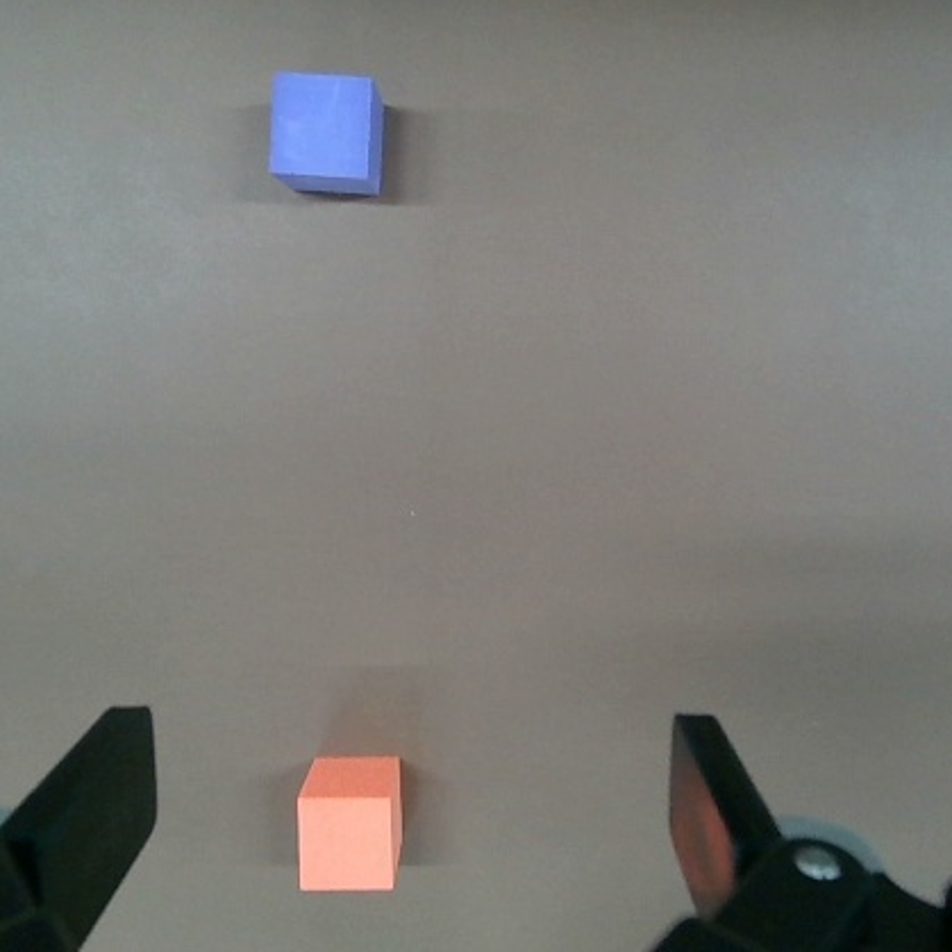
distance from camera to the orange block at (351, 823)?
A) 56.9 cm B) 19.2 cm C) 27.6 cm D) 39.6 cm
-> A
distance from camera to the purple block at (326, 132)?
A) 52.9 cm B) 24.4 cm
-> A
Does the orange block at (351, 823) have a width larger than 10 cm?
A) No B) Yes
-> A
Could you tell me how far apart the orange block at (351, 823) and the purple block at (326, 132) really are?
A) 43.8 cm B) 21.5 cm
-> A
